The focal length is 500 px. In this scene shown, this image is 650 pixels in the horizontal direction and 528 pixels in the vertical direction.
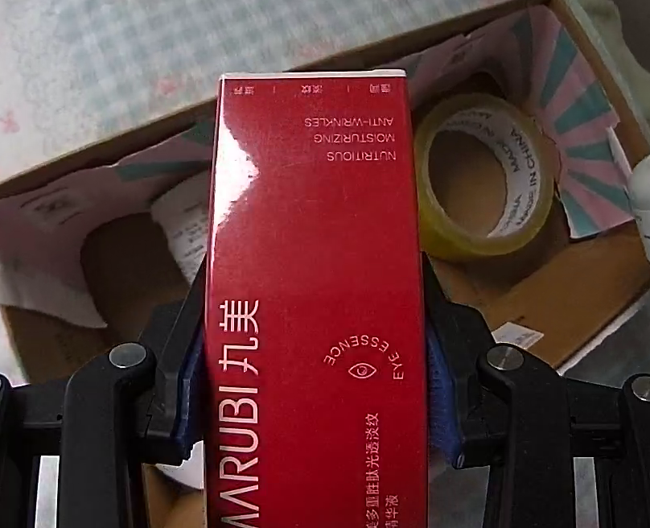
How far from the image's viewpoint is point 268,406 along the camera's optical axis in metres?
0.09

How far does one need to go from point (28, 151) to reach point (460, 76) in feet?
0.91

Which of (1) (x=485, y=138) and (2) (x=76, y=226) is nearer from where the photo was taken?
(2) (x=76, y=226)

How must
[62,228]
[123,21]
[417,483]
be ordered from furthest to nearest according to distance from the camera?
[123,21]
[62,228]
[417,483]

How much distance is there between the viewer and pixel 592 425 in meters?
0.07

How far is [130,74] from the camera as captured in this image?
0.902 ft

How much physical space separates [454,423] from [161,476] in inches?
8.14

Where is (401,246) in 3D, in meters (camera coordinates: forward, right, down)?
(0.093, 0.014, -0.003)

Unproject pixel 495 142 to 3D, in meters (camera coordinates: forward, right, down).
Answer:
(0.302, 0.111, -0.075)

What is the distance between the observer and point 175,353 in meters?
0.09

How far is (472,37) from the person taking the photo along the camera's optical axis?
0.23 m

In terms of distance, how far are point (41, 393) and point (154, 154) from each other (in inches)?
5.65

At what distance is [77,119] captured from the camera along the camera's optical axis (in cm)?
26.7

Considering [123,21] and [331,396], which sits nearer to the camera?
[331,396]

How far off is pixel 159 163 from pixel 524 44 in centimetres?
22.3

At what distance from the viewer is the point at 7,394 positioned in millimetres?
71

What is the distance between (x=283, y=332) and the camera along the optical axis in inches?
3.51

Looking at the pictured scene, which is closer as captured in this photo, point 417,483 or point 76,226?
point 417,483

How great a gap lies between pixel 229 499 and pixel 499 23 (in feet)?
0.82

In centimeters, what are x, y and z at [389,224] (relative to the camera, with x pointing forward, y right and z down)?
(9.3, 1.2, -0.7)

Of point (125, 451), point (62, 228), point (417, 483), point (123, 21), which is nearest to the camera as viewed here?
point (125, 451)

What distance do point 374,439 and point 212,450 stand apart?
0.03 m

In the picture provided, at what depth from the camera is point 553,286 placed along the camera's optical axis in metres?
0.27
